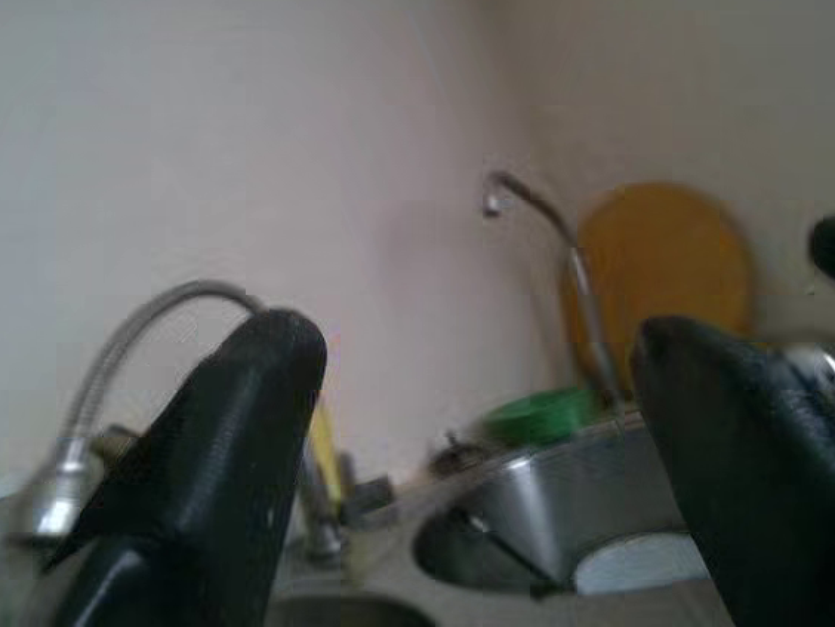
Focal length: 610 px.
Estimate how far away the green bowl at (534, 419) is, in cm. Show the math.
Physical size ≈ 13.6 cm
Edge pixels: (486, 432), (591, 406)
Size in the image = √((591 - 486)² + (432 - 406)²) = 108 px
Distance = focal length × physical size / size in the image = 610 × 13.6 / 108 = 76.8 cm
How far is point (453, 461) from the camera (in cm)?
72.0
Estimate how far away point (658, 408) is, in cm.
9.4
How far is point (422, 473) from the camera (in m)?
0.732
